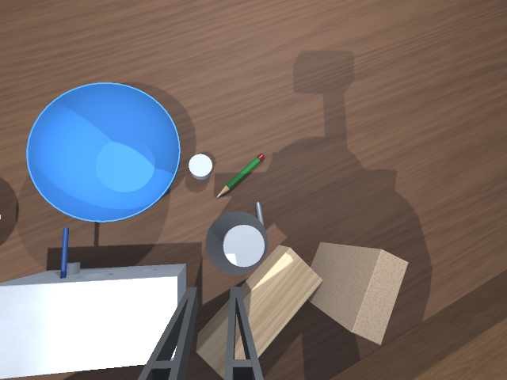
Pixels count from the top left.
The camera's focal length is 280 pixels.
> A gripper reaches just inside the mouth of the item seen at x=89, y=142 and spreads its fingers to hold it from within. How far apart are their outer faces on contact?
~6 in
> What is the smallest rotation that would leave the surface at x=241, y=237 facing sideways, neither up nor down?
~90 degrees
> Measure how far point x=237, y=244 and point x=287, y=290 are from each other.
~6 in
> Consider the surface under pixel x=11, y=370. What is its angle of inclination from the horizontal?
~0 degrees
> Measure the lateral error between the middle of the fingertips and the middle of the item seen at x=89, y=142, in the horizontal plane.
~6 in
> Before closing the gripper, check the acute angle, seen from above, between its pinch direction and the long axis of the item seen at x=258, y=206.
~81 degrees
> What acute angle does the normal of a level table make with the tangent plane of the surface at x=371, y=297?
~90 degrees
